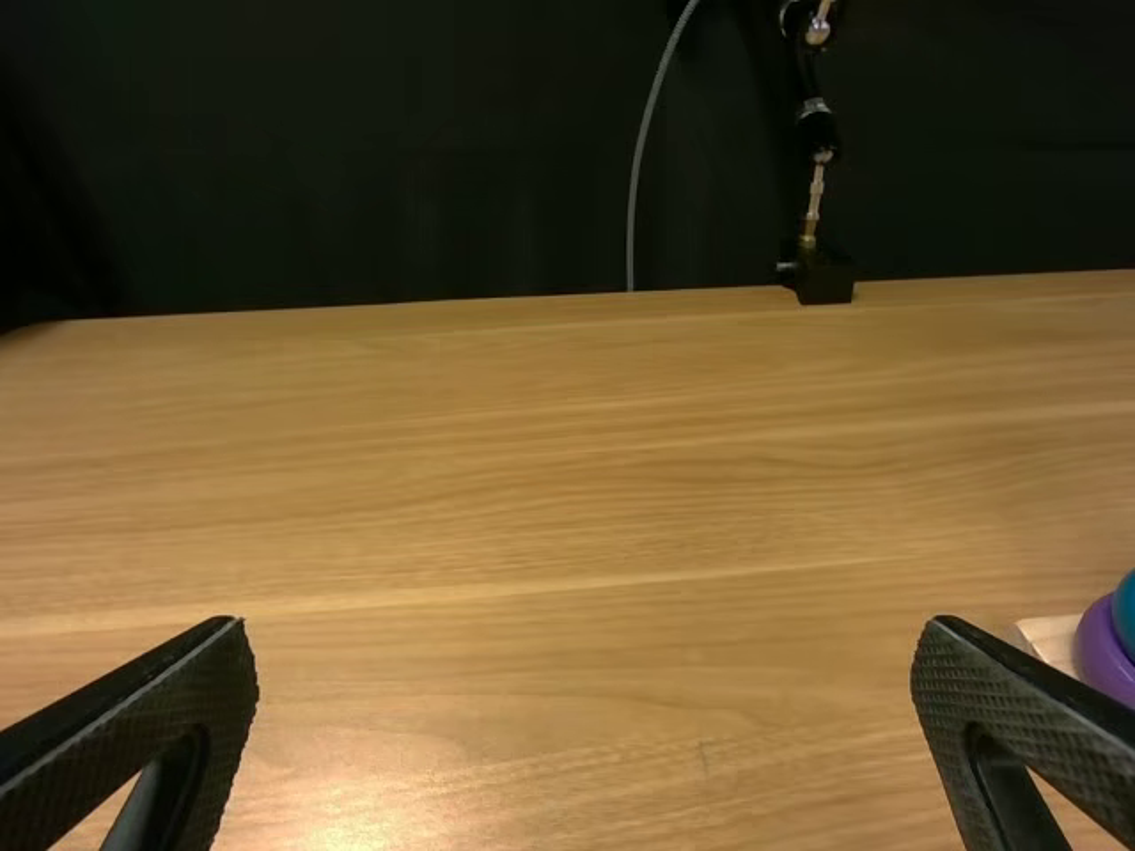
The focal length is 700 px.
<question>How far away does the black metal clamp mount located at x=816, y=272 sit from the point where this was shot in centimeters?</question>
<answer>57.8</answer>
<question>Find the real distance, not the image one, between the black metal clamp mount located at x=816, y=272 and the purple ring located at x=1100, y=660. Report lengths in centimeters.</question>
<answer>40.3</answer>
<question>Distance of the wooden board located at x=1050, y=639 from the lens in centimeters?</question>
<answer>25.8</answer>
